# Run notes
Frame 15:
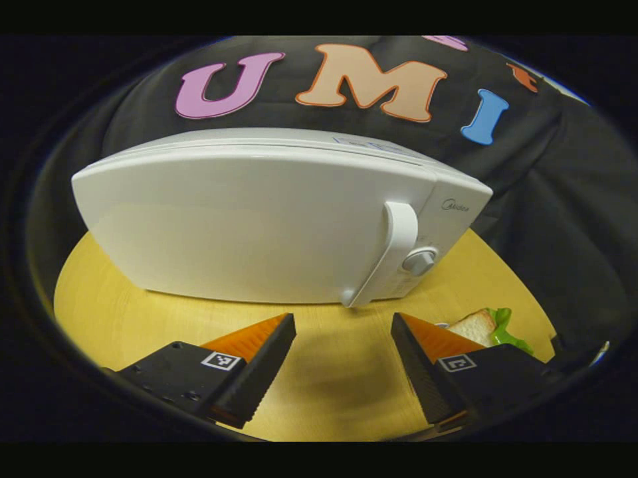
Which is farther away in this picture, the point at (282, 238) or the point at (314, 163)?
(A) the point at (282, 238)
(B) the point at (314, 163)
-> A
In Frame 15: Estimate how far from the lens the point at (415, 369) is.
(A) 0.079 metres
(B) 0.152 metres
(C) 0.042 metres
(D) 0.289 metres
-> A
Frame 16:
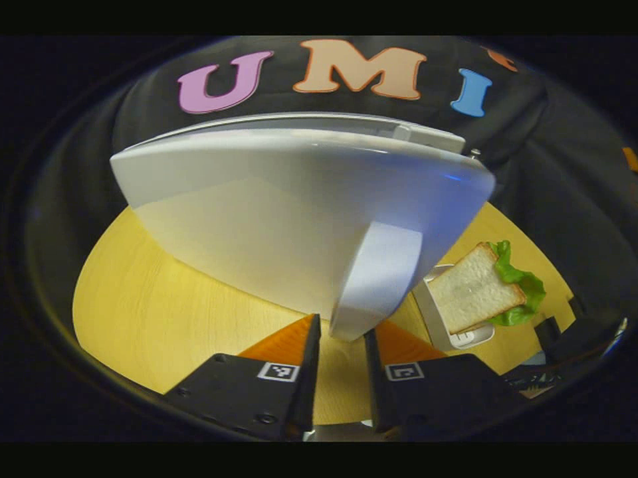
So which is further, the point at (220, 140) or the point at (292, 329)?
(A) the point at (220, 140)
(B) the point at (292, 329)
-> B
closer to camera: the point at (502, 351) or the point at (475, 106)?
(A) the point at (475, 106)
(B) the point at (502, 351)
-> B
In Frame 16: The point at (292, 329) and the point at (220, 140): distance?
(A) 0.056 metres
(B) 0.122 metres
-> B
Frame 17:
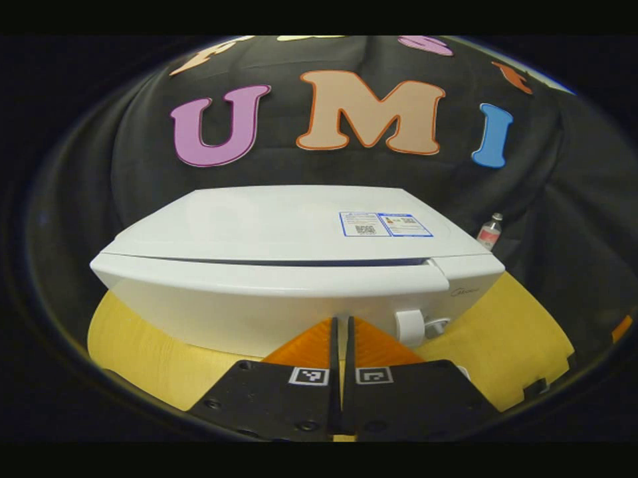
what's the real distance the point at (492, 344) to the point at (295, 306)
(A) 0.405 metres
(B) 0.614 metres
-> A
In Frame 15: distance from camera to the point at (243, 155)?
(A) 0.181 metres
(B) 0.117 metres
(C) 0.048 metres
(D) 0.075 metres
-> B
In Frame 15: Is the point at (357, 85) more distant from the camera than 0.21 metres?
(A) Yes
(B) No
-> A
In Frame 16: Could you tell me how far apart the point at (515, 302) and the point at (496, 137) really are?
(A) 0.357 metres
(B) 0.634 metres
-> B
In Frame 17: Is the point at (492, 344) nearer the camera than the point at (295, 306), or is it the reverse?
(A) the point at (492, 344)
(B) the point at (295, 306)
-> B
